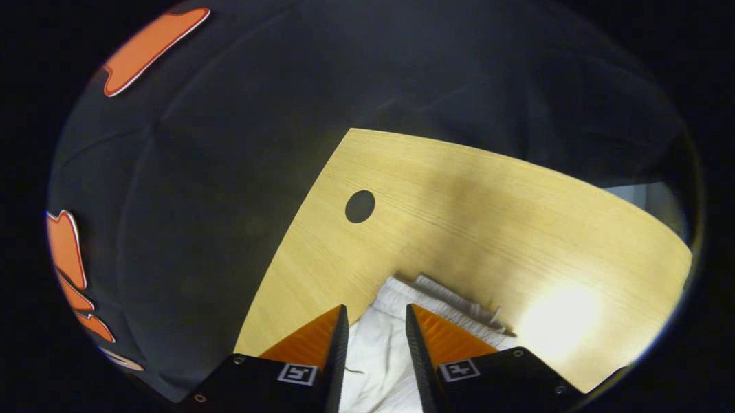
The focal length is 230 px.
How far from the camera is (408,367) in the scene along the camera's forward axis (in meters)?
0.170

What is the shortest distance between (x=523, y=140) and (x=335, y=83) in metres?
0.521

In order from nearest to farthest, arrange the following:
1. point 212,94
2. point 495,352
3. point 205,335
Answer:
point 495,352, point 212,94, point 205,335

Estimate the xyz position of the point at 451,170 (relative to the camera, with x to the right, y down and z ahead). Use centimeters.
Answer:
(10.8, -5.4, 26.7)

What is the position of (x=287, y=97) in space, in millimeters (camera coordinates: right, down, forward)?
(-119, -186, 277)

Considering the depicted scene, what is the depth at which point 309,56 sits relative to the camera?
0.249 m

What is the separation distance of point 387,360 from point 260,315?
0.945ft

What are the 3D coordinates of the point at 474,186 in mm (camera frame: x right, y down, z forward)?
(127, -28, 238)

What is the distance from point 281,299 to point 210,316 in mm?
184

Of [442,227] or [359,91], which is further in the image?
[359,91]

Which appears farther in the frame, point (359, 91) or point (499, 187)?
point (359, 91)

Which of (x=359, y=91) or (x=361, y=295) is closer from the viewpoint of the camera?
(x=361, y=295)

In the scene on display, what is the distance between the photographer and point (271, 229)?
362mm

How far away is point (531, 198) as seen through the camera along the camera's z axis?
19.3 centimetres

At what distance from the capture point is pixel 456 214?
9.32 inches

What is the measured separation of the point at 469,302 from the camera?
0.179m

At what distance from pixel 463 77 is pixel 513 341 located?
22.74 inches

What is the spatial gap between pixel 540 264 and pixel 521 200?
0.271 ft

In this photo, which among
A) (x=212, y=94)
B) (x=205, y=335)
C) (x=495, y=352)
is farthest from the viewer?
(x=205, y=335)

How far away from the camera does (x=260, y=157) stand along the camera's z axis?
0.296 m

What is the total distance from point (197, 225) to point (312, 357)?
28.6 cm

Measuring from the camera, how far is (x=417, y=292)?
0.195 m

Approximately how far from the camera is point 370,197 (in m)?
0.320
